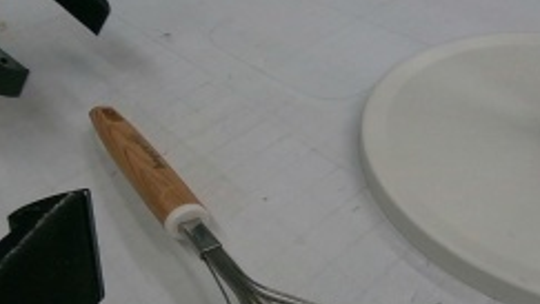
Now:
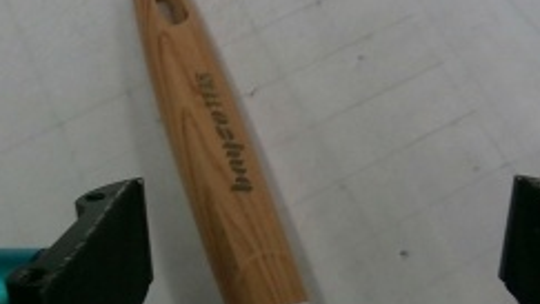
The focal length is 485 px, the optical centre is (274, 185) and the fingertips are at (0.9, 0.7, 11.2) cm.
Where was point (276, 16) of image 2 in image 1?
[174, 120]
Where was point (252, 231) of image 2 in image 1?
[167, 178]
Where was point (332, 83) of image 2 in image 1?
[209, 139]
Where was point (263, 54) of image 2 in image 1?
[169, 136]
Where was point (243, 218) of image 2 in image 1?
[161, 175]
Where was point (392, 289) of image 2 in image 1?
[261, 215]
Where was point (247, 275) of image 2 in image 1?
[166, 195]
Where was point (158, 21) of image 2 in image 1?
[107, 121]
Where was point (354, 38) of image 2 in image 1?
[218, 120]
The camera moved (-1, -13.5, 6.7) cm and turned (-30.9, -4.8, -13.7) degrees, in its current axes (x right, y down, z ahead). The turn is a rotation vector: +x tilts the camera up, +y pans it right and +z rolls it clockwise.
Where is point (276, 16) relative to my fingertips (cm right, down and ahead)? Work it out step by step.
Match in image 1: (174, 120)
Lens distortion: small
With the camera's turn undone = (174, 120) rotated by (30.9, 4.8, 13.7) degrees = (255, -221)
Shift in y = -221 - 16 = -237 px
Pixels from centre = -221 - 185 = -406 px
Depth = (focal length × move down - pixels from centre × move ahead) / shift = (485 × (-13.5) - (-406) × 6.7) / (-237) = (-6547.5 - (-2720.2)) / (-237) = -3827.3 / (-237) = 16.1 cm
Right of the camera = (x - centre x) × depth / focal length = (276 - 274) × 16.1 / 485 = 0.1 cm
Down from the camera = (y - centre y) × depth / focal length = (16 - 185) × 16.1 / 485 = -5.6 cm
Offset = (right, down, depth) - fingertips = (0.1, -5.6, 16.1) - (0.9, 0.7, 11.2) = (-0.8, -6.3, 4.9) cm
Between the fingers? no
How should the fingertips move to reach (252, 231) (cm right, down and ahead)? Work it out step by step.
Match in image 1: (167, 178)
Lens distortion: small
With the camera's turn undone = (167, 178) rotated by (30.9, 4.8, 13.7) degrees = (235, -137)
Shift in y = -137 - 231 = -368 px
Pixels from centre = -137 - 185 = -322 px
Depth = (focal length × move down - pixels from centre × move ahead) / shift = (485 × (-13.5) - (-322) × 6.7) / (-368) = (-6547.5 - (-2157.4)) / (-368) = -4390.1 / (-368) = 11.9 cm
Right of the camera = (x - centre x) × depth / focal length = (252 - 274) × 11.9 / 485 = -0.5 cm
Down from the camera = (y - centre y) × depth / focal length = (231 - 185) × 11.9 / 485 = 1.1 cm
Offset = (right, down, depth) - fingertips = (-0.5, 1.1, 11.9) - (0.9, 0.7, 11.2) = (-1.4, 0.4, 0.7) cm
Between the fingers? yes
